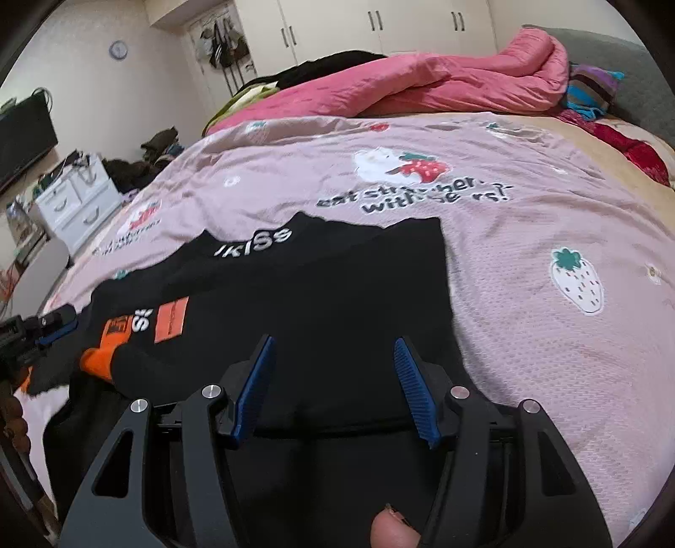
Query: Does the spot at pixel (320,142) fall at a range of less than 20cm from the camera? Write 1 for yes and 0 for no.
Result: 0
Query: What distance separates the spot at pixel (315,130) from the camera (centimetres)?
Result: roughly 57cm
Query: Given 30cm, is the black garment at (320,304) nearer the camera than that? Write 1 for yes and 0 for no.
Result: 1
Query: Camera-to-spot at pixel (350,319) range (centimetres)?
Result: roughly 18cm
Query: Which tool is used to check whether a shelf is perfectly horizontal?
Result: A spirit level
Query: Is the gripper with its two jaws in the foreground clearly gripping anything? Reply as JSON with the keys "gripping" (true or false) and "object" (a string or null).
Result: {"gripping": false, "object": null}
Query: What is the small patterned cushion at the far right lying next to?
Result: The bright pink quilt
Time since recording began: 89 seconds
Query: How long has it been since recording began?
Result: 89 seconds
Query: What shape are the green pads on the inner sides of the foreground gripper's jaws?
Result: The pads are blue, not green, and they look like narrow, slanted strips.
